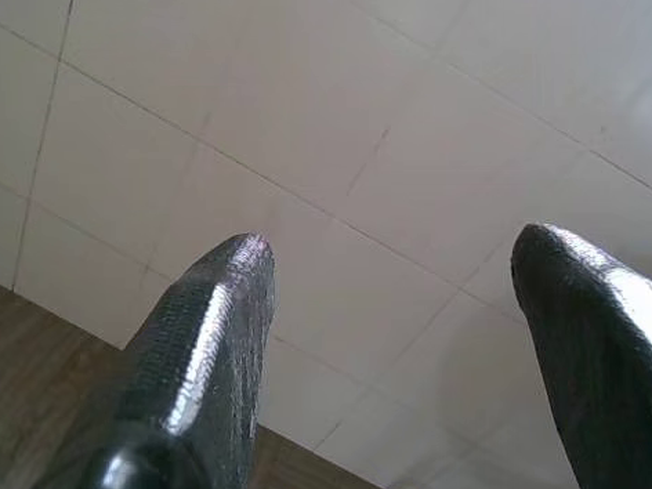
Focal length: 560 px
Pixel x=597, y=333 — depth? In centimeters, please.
Close to 7cm.
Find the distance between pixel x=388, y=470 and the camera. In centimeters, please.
Somewhere near 97cm.
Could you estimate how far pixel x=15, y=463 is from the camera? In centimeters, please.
Its depth is about 79cm.
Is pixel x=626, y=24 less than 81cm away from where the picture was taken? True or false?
true
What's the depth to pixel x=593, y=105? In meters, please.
It's about 0.55m away.
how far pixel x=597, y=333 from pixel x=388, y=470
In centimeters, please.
Approximately 98cm.
